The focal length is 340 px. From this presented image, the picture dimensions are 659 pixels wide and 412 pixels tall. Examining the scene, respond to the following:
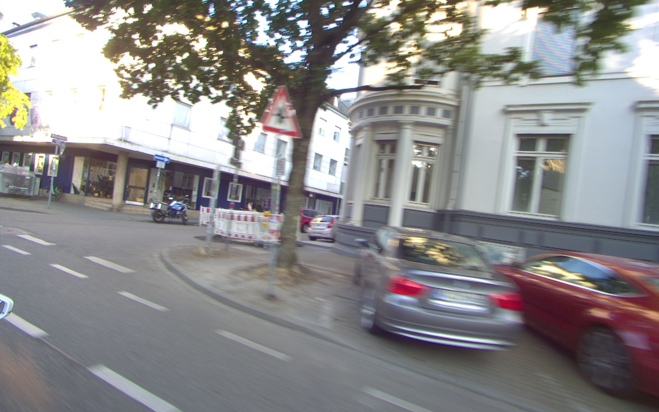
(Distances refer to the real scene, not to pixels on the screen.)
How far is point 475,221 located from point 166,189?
2010 centimetres

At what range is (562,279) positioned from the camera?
4870 millimetres

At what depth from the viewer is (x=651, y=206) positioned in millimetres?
11462

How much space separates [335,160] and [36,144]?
22863 mm

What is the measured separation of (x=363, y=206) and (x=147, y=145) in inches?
544

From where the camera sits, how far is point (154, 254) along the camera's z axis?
8.28m

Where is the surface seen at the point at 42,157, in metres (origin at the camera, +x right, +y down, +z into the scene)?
(-19.51, -3.76, 22.90)

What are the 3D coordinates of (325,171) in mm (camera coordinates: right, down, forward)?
(-500, -4130, 32937)

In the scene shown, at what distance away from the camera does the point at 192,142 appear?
21169 mm

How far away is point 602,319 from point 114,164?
25195 mm

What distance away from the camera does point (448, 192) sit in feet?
35.6

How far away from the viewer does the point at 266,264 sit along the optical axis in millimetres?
8137

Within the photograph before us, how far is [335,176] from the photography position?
113 feet

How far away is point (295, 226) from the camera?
715 cm

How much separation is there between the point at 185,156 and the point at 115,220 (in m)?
6.73

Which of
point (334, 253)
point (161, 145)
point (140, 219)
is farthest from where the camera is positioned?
point (161, 145)

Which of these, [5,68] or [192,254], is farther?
[5,68]

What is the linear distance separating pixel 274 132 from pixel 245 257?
4.71m

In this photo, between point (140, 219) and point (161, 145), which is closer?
point (140, 219)

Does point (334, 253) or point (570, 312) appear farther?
point (334, 253)

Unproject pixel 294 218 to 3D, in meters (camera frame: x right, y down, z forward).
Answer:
(-0.76, 0.06, 7.10)

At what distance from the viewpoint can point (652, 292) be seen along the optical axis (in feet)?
11.9

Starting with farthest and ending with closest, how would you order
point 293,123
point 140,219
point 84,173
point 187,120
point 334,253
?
1. point 84,173
2. point 187,120
3. point 140,219
4. point 334,253
5. point 293,123
